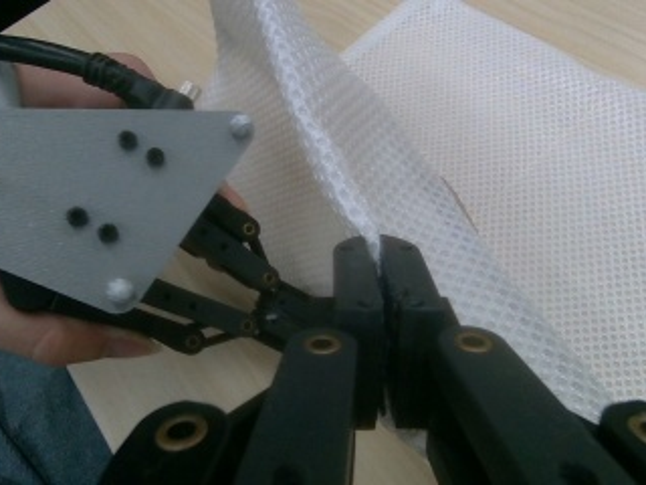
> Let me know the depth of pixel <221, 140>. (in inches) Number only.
4.6
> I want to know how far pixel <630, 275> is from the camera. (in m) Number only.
0.200
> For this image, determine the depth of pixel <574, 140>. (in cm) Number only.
23.5
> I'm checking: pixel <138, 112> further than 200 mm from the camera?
no
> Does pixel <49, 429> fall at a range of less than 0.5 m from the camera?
yes
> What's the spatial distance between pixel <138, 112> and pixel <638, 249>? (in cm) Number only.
22.1
